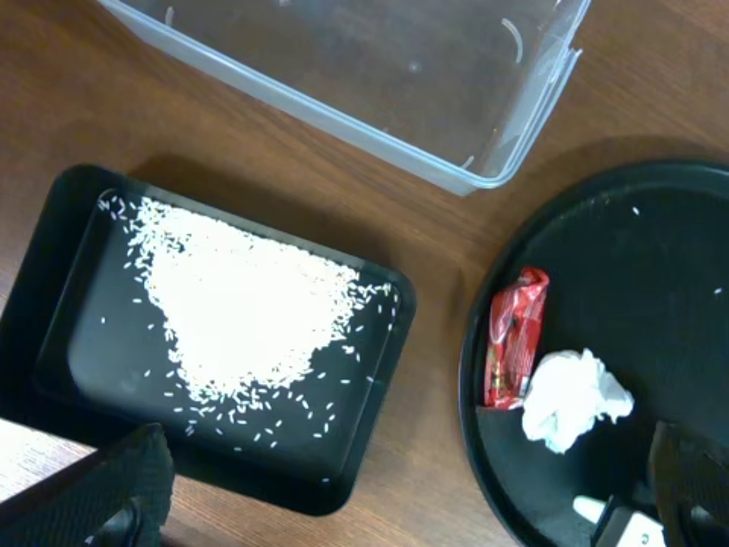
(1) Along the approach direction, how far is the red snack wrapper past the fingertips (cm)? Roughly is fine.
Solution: 25 cm.
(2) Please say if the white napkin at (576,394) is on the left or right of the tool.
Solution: Right.
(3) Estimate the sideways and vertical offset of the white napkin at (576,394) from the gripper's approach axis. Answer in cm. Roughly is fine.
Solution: 12 cm right; 17 cm down.
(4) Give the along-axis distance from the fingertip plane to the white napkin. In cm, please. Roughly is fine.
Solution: 22 cm.
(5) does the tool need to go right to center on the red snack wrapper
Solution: Yes.
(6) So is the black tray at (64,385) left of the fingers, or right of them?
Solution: Left.
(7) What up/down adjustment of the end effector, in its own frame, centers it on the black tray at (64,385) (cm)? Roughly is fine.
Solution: 17 cm down.
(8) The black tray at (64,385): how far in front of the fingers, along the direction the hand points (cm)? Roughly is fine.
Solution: 22 cm.
